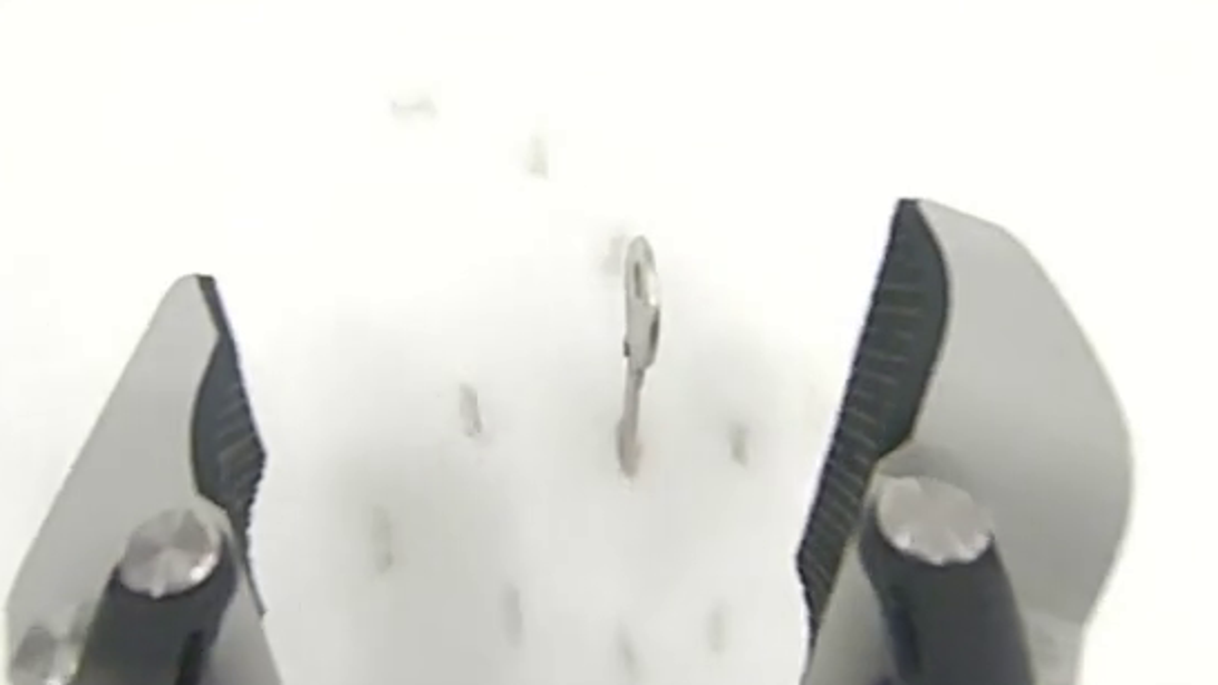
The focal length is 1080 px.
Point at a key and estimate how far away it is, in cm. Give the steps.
Location: (641, 255)
Edges: (634, 474), (645, 242)
Apparent size = sqrt((645 - 634)**2 + (474 - 242)**2) = 232 px
Physical size ~ 3.6 cm
Depth = focal length * physical size / apparent size = 1080 * 3.6 / 232 = 16.8 cm
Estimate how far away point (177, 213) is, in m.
0.17
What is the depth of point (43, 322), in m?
0.17
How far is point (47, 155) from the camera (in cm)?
17.2
